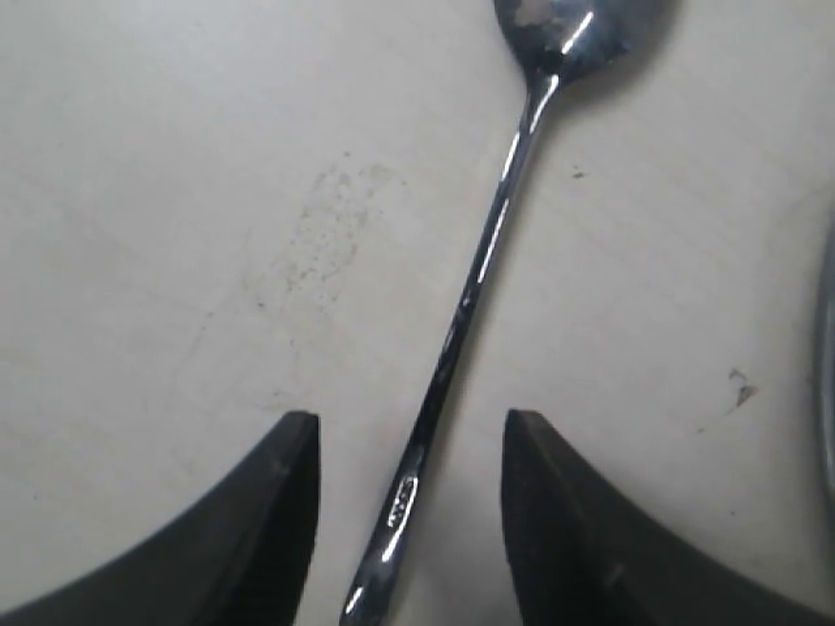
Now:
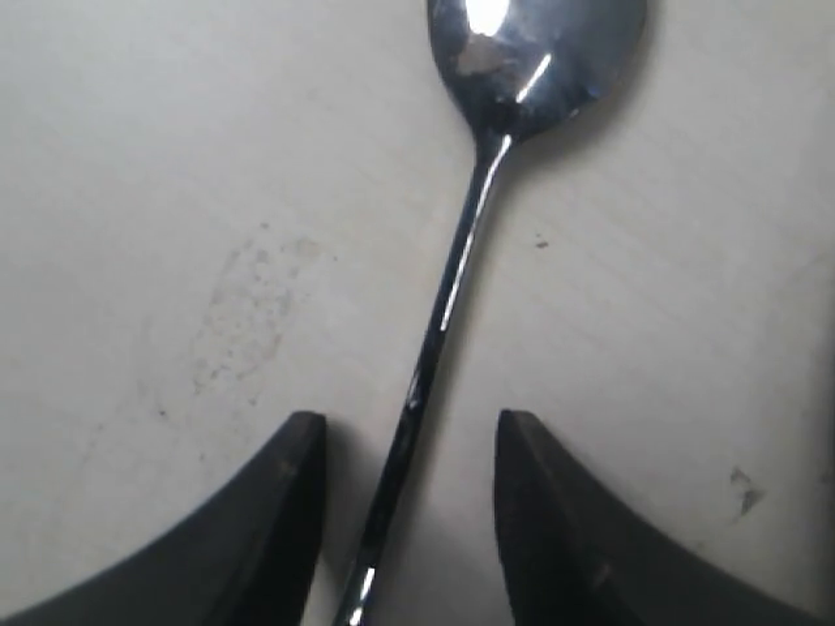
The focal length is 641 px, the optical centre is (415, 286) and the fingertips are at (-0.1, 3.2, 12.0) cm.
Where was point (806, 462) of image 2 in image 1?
[794, 365]
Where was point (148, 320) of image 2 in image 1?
[250, 228]
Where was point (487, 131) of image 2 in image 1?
[536, 73]
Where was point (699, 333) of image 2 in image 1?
[707, 253]
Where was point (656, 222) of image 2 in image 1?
[675, 157]
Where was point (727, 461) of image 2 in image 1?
[725, 362]
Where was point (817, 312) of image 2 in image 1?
[810, 238]
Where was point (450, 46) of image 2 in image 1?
[509, 2]
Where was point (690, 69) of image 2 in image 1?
[711, 28]
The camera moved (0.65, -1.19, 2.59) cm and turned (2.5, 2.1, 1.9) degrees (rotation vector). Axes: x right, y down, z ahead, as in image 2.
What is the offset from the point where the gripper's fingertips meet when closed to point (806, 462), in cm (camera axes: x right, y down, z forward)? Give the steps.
In image 1: (794, 365)
Lens distortion: small
Without the rotation = (794, 365) rotated by (-2.5, -2.1, -1.9) degrees = (768, 380)
Parallax in y = 380 - 462 = -82 px
Pixels from centre = 380 - 286 = 94 px
Depth = (focal length × move down - pixels from centre × move ahead) / parallax = (641 × (-1.19) - 94 × 2.59) / (-82) = (-762.79 - 243.46) / (-82) = -1006.25 / (-82) = 12.3 cm
Right of the camera = (x - centre x) × depth / focal length = (806 - 415) × 12.3 / 641 = 7.5 cm
Down from the camera = (y - centre y) × depth / focal length = (462 - 286) × 12.3 / 641 = 3.4 cm
From the fingertips = (right, down, depth) - fingertips = (7.5, 3.4, 12.3) - (-0.1, 3.2, 12.0) = (7.6, 0.2, 0.3) cm
Between the fingers? no
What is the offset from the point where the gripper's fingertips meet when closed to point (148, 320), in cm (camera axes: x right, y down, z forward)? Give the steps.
In image 1: (250, 228)
Lens distortion: small
Without the rotation = (250, 228) rotated by (-2.5, -2.1, -1.9) degrees = (224, 262)
Parallax in x = 224 - 148 = 76 px
Pixels from centre = 224 - 415 = -191 px
Depth = (focal length × move right - pixels from centre × move ahead) / parallax = (641 × 0.65 - (-191) × 2.59) / 76 = (416.65 - (-494.69)) / 76 = 911.34 / 76 = 12.0 cm
Right of the camera = (x - centre x) × depth / focal length = (148 - 415) × 12.0 / 641 = -5.0 cm
Down from the camera = (y - centre y) × depth / focal length = (320 - 286) × 12.0 / 641 = 0.6 cm
From the fingertips = (right, down, depth) - fingertips = (-5.0, 0.6, 12.0) - (-0.1, 3.2, 12.0) = (-4.9, -2.6, 0.0) cm
Between the fingers? no
